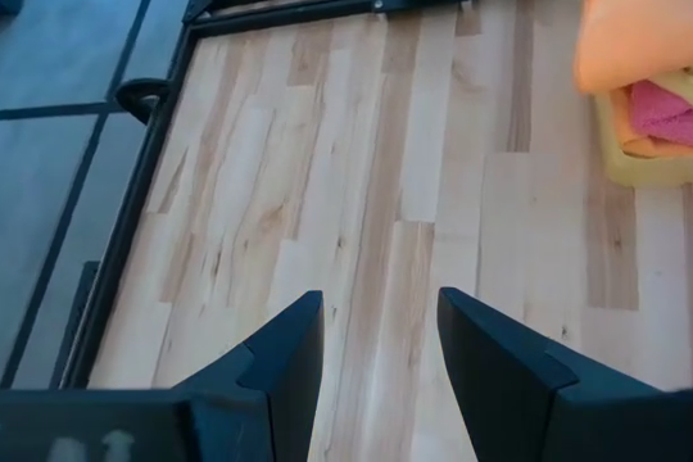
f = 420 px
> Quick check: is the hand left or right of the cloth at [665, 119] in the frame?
left
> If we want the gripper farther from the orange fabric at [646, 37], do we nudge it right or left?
left
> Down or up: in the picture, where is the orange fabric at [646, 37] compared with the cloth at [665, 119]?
up
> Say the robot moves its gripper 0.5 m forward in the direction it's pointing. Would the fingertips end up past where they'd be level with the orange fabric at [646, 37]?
yes
